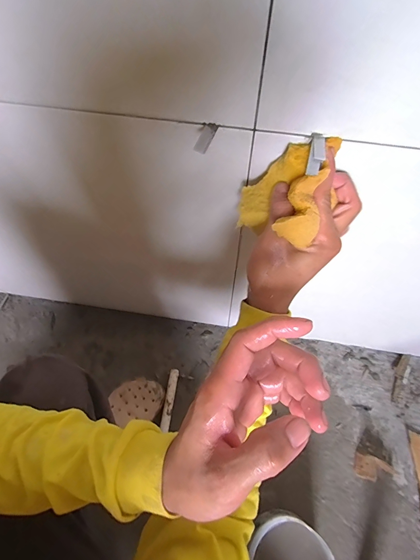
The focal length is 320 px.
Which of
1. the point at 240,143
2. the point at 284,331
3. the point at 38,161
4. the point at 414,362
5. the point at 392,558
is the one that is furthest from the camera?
the point at 414,362

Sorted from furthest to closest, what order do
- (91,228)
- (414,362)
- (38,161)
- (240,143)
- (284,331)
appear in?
(414,362)
(91,228)
(38,161)
(240,143)
(284,331)

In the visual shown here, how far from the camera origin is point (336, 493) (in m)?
0.67

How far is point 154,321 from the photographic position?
86.8 centimetres

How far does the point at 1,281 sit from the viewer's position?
2.683 feet

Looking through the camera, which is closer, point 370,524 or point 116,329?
point 370,524

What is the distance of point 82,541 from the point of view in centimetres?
38.0

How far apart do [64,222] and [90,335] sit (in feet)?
1.23

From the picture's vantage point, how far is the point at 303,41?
0.21 m

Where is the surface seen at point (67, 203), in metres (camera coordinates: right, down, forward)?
(-0.221, -0.118, 0.500)

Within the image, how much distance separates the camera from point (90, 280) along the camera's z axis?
78.0 cm

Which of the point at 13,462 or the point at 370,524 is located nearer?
the point at 13,462

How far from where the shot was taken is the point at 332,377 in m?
0.78

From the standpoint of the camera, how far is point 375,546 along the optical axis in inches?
24.92

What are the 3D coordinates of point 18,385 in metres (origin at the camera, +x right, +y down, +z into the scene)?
(-0.201, 0.111, 0.340)

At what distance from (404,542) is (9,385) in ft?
2.58

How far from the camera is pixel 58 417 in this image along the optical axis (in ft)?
0.91

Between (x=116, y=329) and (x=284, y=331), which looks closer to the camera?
(x=284, y=331)

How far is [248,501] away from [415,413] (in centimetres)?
61.1

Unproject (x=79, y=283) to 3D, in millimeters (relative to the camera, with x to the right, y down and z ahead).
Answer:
(-324, 8, 799)

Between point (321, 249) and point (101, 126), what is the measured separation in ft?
0.78

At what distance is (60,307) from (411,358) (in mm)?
912

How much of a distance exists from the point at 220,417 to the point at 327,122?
0.24 meters
